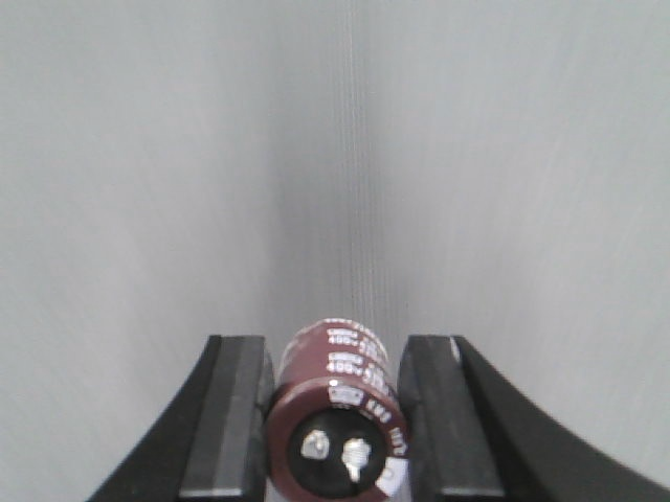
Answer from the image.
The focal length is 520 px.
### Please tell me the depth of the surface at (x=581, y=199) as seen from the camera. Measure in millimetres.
235 millimetres from the camera.

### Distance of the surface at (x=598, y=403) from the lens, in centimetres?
It's 21.4 centimetres away.

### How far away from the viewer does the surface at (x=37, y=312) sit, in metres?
0.222 metres from the camera.

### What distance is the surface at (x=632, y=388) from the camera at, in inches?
About 8.5 inches from the camera.

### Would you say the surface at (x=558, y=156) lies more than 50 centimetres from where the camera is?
No

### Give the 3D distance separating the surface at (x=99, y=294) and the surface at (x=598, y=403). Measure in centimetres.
About 21.3 centimetres.

